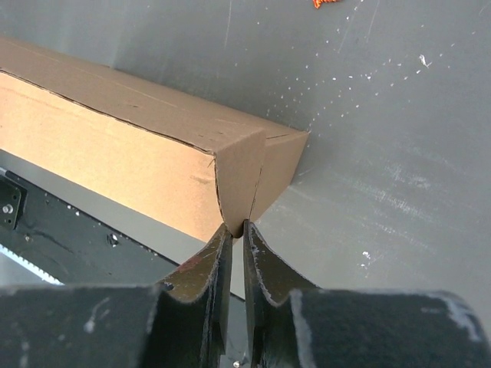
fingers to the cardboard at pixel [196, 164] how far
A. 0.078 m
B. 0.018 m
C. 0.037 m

C

